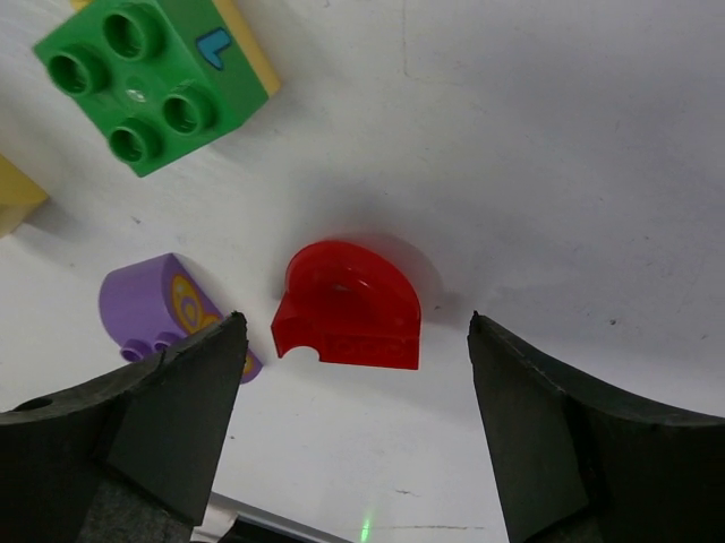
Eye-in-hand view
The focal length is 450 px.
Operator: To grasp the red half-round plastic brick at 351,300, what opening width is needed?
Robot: around 5cm
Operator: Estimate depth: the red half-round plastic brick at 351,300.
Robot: around 15cm
